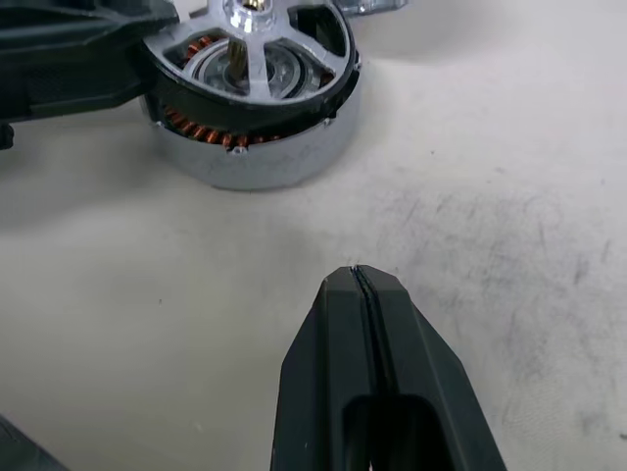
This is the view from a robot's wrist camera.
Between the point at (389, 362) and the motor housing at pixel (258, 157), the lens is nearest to the point at (389, 362).
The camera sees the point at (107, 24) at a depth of 112 millimeters.
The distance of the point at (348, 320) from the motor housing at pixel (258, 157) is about 89 millimeters.
